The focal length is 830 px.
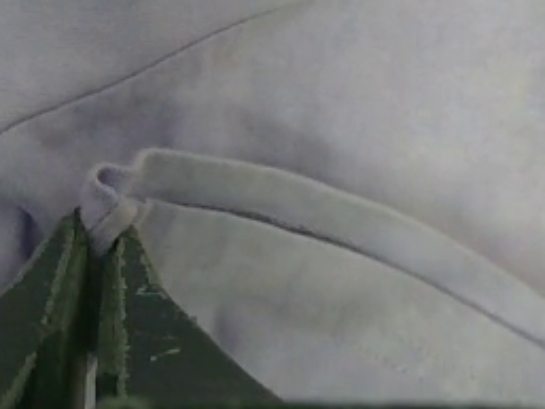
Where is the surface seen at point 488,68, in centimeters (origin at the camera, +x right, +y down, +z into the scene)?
(5.4, -3.5, 22.2)

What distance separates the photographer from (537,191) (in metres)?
0.236

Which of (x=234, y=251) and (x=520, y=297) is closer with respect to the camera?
(x=234, y=251)

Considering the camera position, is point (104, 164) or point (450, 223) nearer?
point (104, 164)

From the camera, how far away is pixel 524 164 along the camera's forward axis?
0.763 ft

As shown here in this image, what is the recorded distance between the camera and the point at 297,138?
0.643 ft

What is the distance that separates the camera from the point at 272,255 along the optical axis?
0.613 feet

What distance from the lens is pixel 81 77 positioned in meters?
0.170

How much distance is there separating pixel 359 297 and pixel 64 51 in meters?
0.088

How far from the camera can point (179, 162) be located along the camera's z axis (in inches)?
6.77

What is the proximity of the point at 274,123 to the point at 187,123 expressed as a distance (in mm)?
22

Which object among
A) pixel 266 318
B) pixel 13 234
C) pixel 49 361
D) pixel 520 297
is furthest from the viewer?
pixel 520 297

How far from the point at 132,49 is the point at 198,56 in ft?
0.051

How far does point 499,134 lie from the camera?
0.743 ft

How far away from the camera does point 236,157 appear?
0.188 m

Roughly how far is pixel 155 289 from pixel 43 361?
0.027 meters

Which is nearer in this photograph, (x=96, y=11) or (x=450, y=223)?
(x=96, y=11)

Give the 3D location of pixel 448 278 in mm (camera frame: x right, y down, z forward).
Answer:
(41, 17, 208)

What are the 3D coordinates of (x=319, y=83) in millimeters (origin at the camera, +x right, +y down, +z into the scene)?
(10, -29, 198)

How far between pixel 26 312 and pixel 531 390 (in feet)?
0.532

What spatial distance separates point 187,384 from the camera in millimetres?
79

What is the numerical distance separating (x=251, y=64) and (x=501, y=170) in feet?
0.256

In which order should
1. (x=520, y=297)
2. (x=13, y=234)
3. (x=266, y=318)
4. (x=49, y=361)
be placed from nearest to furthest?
(x=49, y=361), (x=13, y=234), (x=266, y=318), (x=520, y=297)
